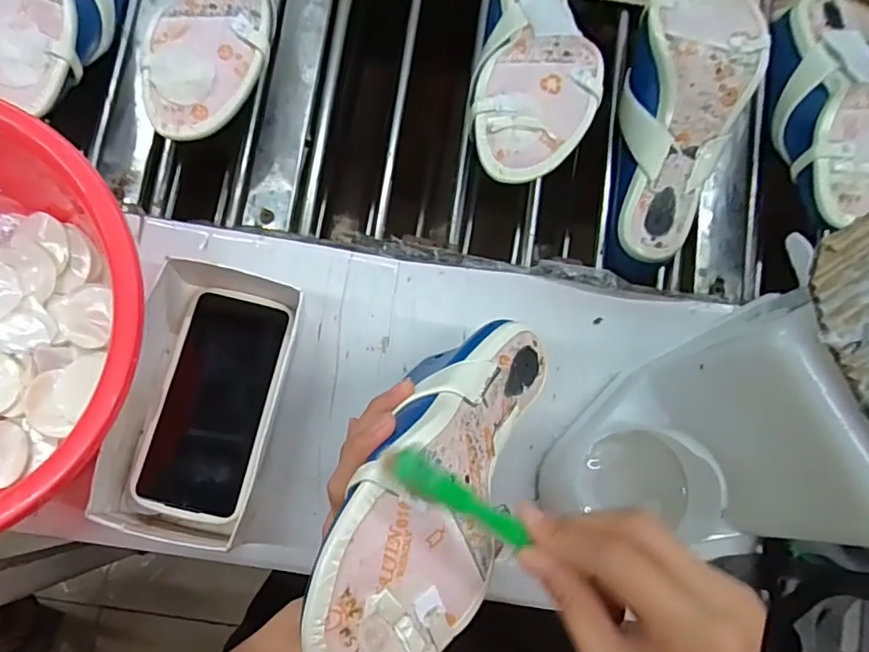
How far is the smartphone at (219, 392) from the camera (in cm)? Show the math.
Opposite edges: (246, 299), (179, 519)
True size parallel to the image plane ≈ 16.5 cm
Size in pixels = √((246 − 179)² + (519 − 299)²) = 230 px
Focal length ≈ 550 px
Distance = focal length × true size / size in pixels = 550 × 16.5 / 230 = 39.5 cm
